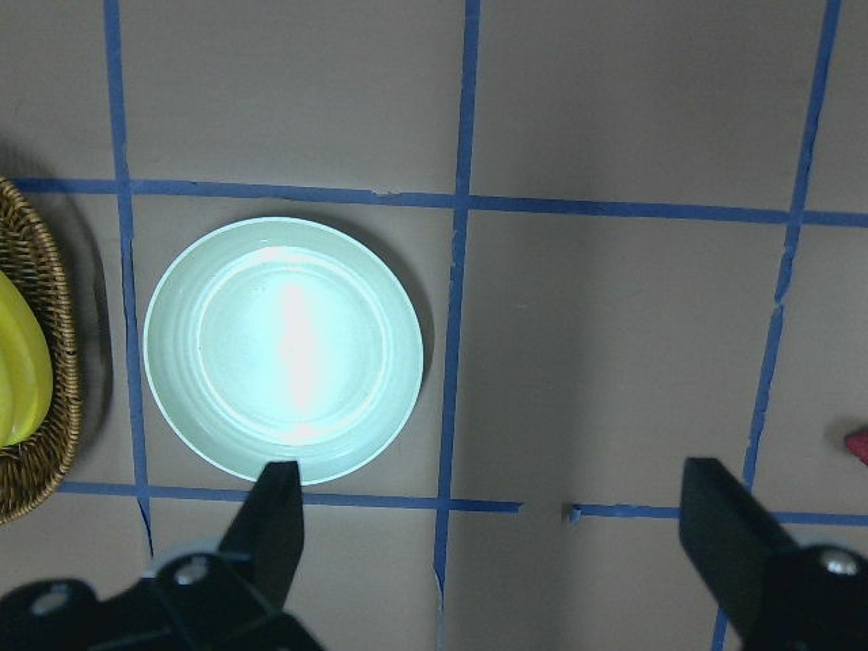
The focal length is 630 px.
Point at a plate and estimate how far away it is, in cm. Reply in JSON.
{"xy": [285, 338], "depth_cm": 46.4}
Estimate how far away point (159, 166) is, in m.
0.440
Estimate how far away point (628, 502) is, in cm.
50.4
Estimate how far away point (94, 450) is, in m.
0.491
